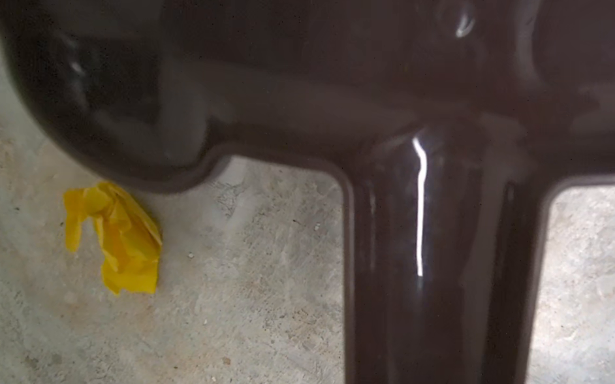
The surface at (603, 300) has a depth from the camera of 6 in.
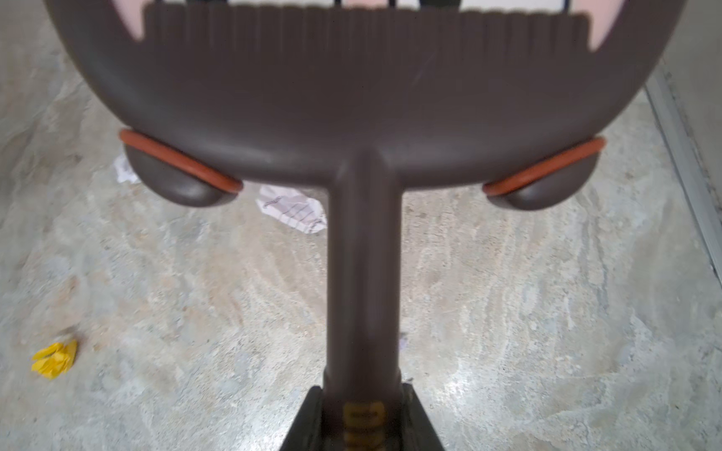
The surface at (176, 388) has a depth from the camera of 10 in.
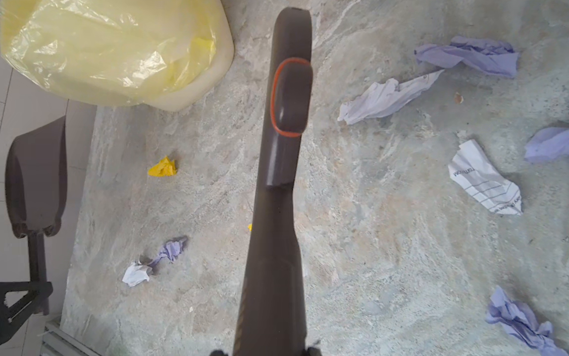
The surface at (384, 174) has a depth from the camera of 15 in.
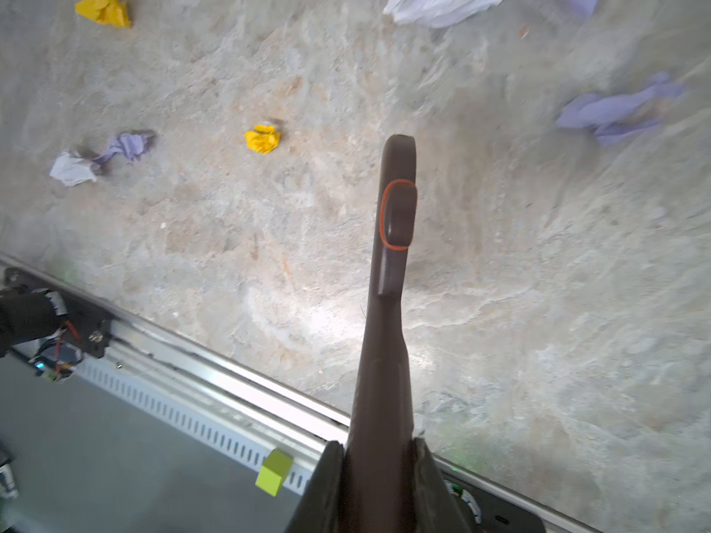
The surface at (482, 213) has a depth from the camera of 12 in.
